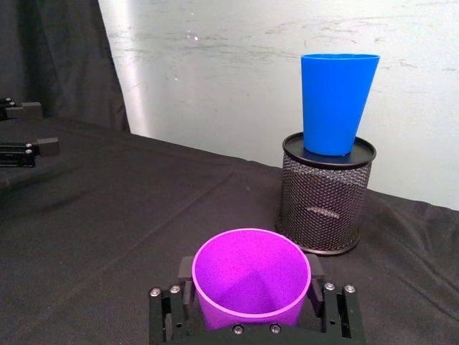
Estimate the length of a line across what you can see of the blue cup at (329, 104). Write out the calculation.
Actual size ≈ 5.0 cm
Edges: (303, 104), (364, 104)
Size in the image = 364 − 303 = 61 px
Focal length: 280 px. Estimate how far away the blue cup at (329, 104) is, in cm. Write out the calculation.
Depth = focal length × actual size ÷ size in the image = 280 × 5.0 ÷ 61 = 23.0 cm
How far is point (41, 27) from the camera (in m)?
0.713
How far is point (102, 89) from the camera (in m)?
0.851
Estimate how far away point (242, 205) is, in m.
0.359
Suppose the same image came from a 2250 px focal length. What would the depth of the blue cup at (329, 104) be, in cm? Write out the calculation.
Depth = focal length × actual size ÷ size in the image = 2250 × 5.0 ÷ 61 = 184.4 cm
